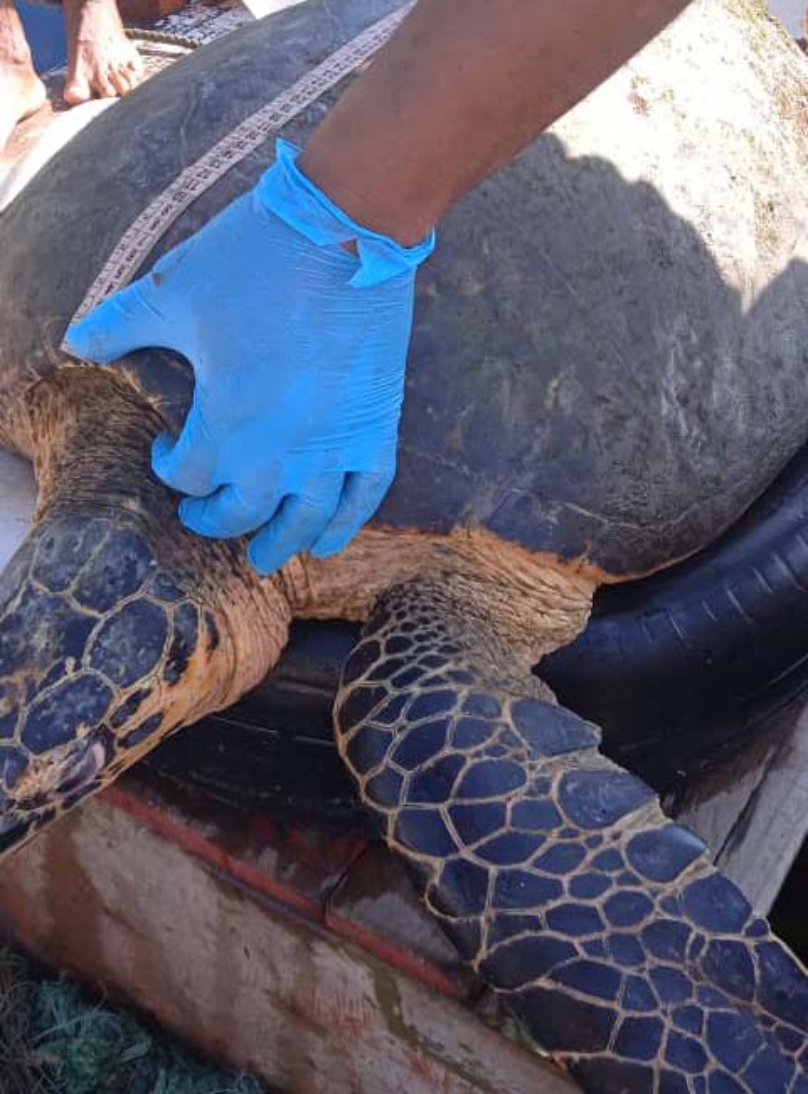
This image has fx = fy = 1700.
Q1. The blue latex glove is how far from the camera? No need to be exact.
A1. Somewhere near 75 centimeters.

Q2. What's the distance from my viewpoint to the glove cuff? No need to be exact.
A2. I'd say 72 centimeters.

